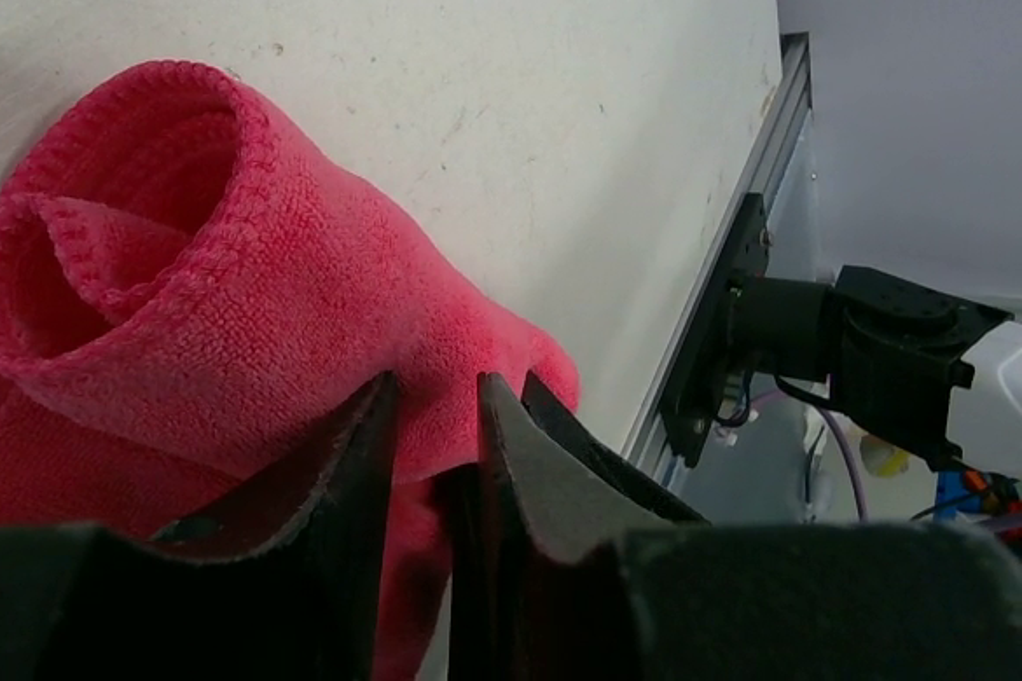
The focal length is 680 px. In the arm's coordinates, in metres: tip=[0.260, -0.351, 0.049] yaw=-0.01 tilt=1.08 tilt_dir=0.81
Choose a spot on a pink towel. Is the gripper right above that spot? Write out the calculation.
Pink towel: at (177, 287)
Spot straight below the gripper: (436, 379)
Offset right in the image: about -0.062 m
Offset up in the image: about 0.029 m
Image right, in the arm's axes = (cos(yaw), sin(yaw)) = (cos(-0.01), sin(-0.01)) = (1.000, -0.010)
Image up, in the arm's axes = (-sin(yaw), cos(yaw)) = (0.010, 1.000)
Move = offset right * image right + offset up * image up = -0.062 * (1.000, -0.010) + 0.029 * (0.010, 1.000) = (-0.062, 0.030) m
New position = tip + move = (0.260, -0.351) + (-0.062, 0.030) = (0.198, -0.321) m
Length of the move = sqrt((-0.062)^2 + 0.030^2) = 0.069 m
Lined up (within 0.02 m)? 0.069 >= 0.02, so no
